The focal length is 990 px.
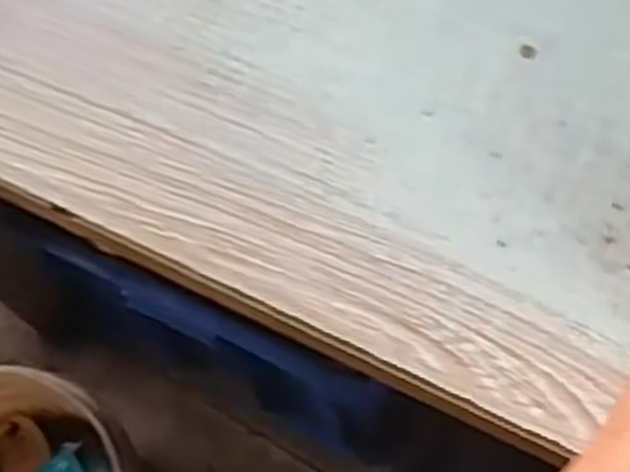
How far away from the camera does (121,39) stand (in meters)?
0.405

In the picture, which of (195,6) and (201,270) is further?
(195,6)

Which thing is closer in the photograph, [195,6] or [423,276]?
[423,276]

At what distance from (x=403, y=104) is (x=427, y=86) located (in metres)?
0.013

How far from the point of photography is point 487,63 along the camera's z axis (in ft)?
1.274

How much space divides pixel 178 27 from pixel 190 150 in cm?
5.6

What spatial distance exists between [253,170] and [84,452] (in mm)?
704

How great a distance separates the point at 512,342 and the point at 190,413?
81.0 centimetres

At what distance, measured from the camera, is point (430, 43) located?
1.285ft

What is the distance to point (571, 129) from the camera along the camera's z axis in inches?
14.87

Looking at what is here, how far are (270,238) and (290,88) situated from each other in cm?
6.3

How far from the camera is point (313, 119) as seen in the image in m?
0.385

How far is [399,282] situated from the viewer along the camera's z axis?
1.178ft

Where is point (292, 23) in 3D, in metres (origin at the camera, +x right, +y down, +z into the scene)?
(-0.009, -0.087, 0.400)

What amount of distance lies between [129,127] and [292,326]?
10.4 centimetres

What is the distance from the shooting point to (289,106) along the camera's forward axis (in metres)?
0.388

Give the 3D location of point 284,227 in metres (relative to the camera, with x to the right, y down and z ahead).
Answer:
(-0.011, -0.003, 0.371)

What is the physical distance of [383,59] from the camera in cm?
39.0

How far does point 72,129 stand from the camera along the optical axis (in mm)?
391

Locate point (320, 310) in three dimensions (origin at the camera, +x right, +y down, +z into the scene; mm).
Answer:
(2, 27, 358)
